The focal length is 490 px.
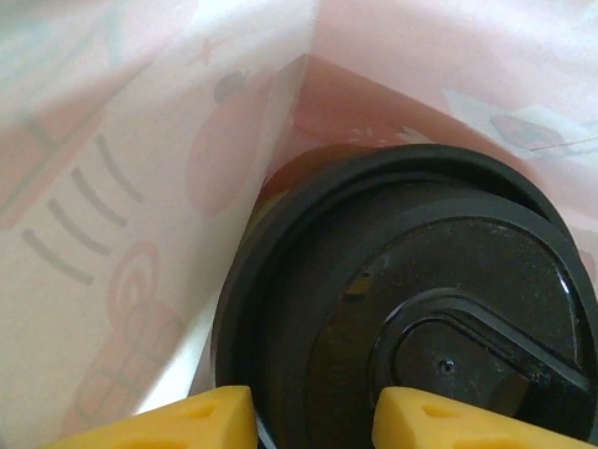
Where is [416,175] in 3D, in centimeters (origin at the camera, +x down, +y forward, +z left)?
(-1.2, 11.8, -2.9)

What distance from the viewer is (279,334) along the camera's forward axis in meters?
0.098

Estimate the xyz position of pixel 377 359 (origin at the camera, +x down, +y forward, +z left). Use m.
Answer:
(0.027, 0.096, -0.016)

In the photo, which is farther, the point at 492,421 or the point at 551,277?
the point at 551,277

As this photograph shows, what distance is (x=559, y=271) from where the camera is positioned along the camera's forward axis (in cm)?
11.0

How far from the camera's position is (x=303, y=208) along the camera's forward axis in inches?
4.27

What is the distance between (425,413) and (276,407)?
29 mm

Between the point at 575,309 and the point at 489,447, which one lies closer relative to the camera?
the point at 489,447

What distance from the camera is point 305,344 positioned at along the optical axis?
3.64 inches

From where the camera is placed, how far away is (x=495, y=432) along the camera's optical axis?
0.231ft

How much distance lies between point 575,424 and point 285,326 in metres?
0.074

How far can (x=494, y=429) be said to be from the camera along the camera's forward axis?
0.233 feet

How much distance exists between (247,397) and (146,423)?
0.020m

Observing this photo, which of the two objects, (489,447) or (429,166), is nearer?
(489,447)

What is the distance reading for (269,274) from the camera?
0.350 feet

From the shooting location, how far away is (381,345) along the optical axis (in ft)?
0.316

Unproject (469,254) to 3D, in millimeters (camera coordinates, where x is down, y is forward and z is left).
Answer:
(6, 103, -36)

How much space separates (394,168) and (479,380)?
5.2 cm

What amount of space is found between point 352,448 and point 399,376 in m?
0.017

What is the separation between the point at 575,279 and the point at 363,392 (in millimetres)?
57

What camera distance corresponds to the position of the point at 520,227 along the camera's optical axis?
0.105 m
